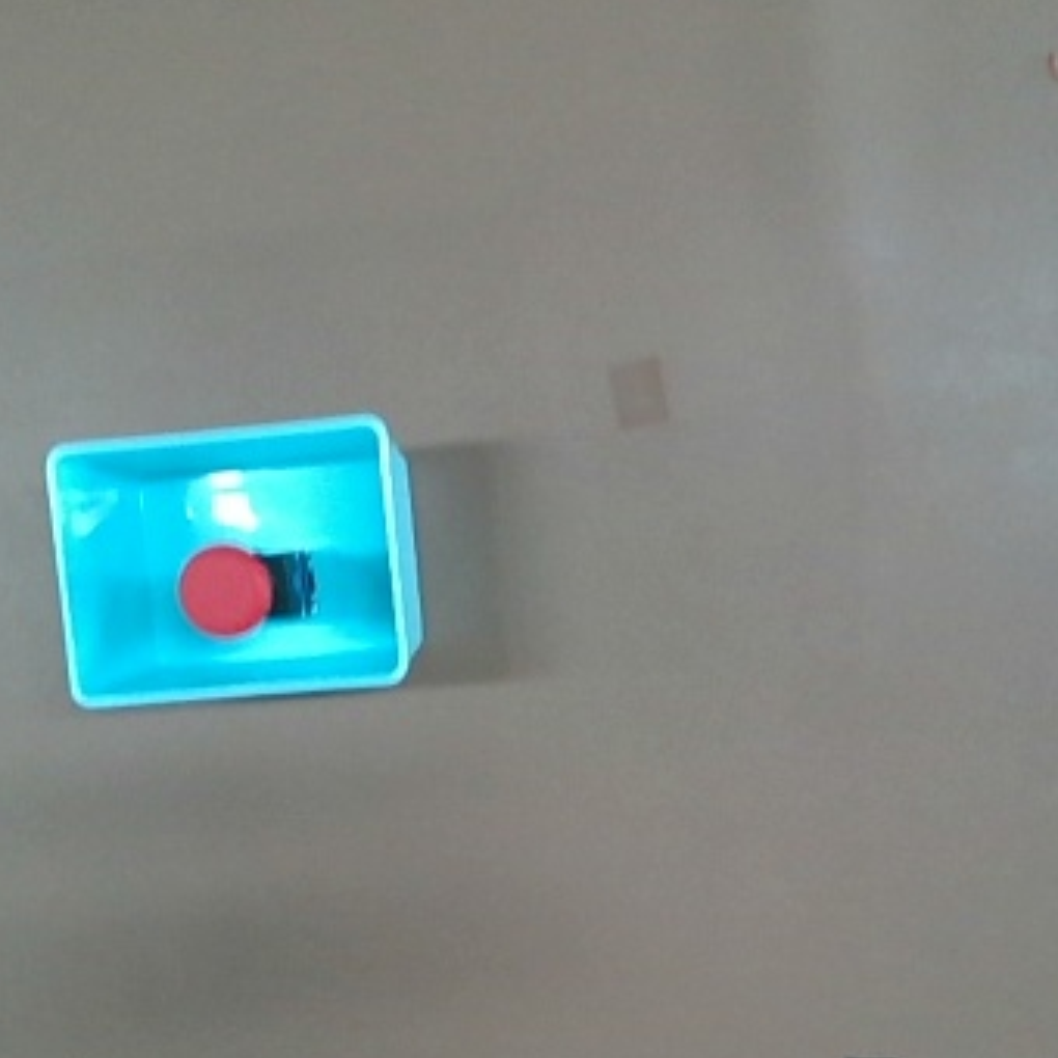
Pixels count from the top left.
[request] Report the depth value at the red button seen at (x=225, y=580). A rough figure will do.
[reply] The red button seen at (x=225, y=580) has a depth from the camera of 48 cm.
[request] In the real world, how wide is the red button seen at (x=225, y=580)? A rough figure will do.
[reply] The true width of the red button seen at (x=225, y=580) is 4 cm.
